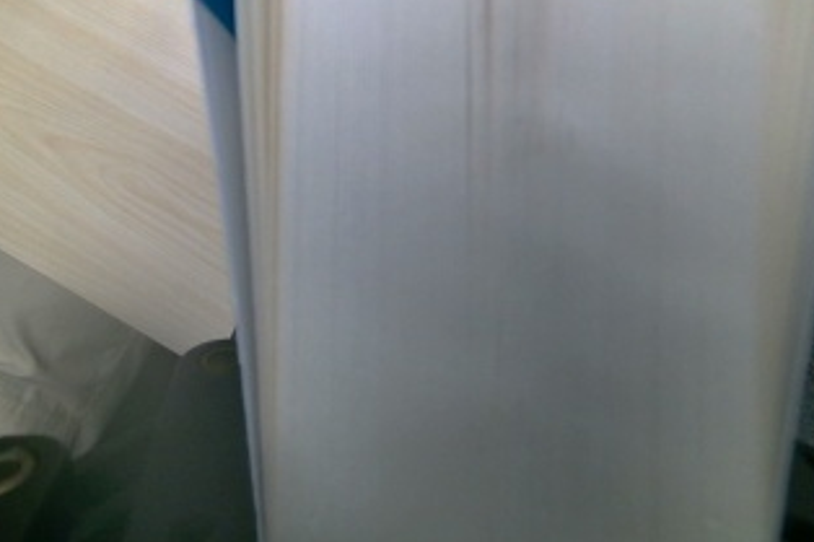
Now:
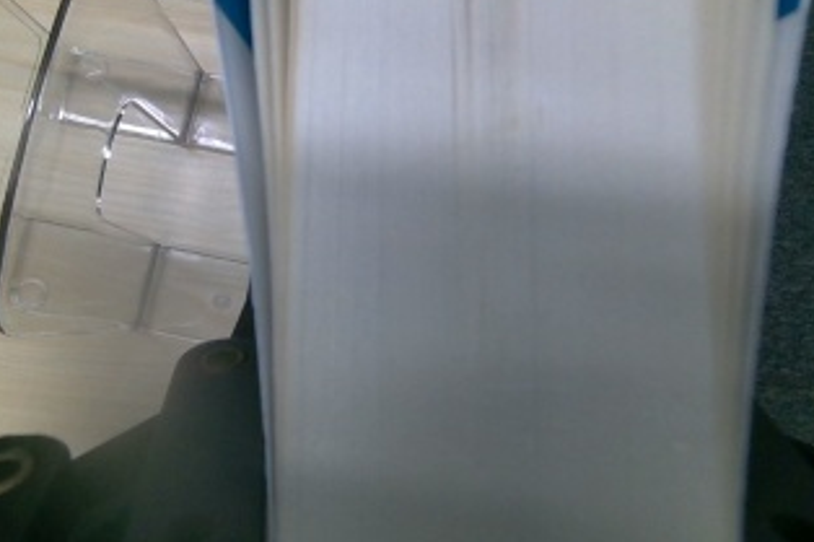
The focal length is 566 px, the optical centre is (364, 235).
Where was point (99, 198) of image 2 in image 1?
out of view
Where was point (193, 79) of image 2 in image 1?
out of view
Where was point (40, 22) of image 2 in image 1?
out of view
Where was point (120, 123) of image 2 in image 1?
out of view
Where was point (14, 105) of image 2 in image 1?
out of view
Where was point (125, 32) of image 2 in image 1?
out of view
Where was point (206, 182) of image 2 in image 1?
out of view
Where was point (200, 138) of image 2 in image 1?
out of view
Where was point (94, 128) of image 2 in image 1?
out of view
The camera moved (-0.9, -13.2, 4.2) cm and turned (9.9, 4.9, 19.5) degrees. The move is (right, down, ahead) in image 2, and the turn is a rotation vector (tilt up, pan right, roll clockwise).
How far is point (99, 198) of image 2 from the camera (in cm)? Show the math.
Match in image 1: out of view, so can't triangulate
Estimated depth ≈ 29.8 cm
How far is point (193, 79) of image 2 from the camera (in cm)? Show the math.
Match in image 1: out of view, so can't triangulate
Estimated depth ≈ 30.6 cm
